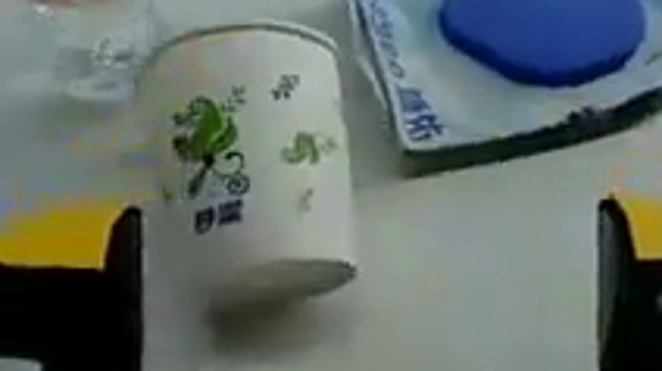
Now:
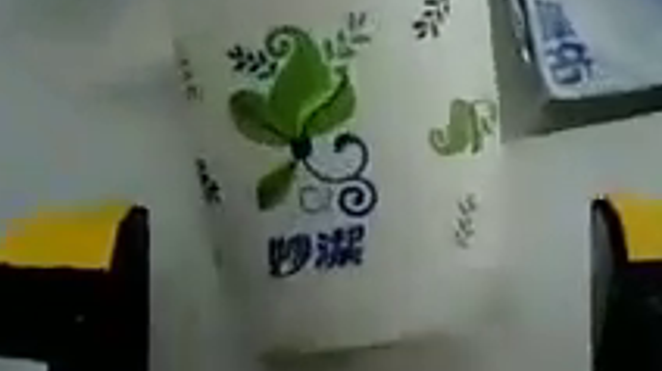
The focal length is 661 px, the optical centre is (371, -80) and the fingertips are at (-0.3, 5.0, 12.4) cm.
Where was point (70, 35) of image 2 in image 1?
[83, 129]
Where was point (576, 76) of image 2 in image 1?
[427, 136]
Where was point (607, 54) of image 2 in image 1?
[454, 121]
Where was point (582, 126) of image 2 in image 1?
[447, 171]
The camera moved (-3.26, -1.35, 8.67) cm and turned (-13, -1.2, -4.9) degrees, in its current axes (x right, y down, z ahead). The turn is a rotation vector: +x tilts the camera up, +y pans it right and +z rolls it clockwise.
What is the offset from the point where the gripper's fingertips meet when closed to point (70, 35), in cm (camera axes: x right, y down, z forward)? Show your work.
Match in image 1: (83, 129)
Lens distortion: too large to triangulate
Depth by eye ≈ 16.9 cm
Right of the camera ≈ -8.4 cm
Down from the camera ≈ 3.2 cm
Offset = (right, down, depth) - fingertips = (-8.4, 3.2, 16.9) - (-0.3, 5.0, 12.4) = (-8.1, -1.8, 4.5) cm
Between the fingers? no
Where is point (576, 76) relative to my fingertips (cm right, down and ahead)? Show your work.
Match in image 1: (427, 136)
Lens distortion: large, but it has little effect on this depth
With the camera's turn undone = (427, 136) rotated by (13, 1.2, 4.9) degrees = (426, -16)
Shift in x = 426 - 576 = -150 px
Pixels from centre = 426 - 371 = 55 px
Depth = (focal length · move right - pixels from centre · move ahead) / shift = (661 · (-3.26) - 55 · 8.67) / (-150) = (-2154.86 - 476.85) / (-150) = -2631.71 / (-150) = 17.5 cm
Right of the camera ≈ 5.7 cm
Down from the camera ≈ 4.4 cm
Offset = (right, down, depth) - fingertips = (5.7, 4.4, 17.5) - (-0.3, 5.0, 12.4) = (6.0, -0.6, 5.1) cm
Between the fingers? no
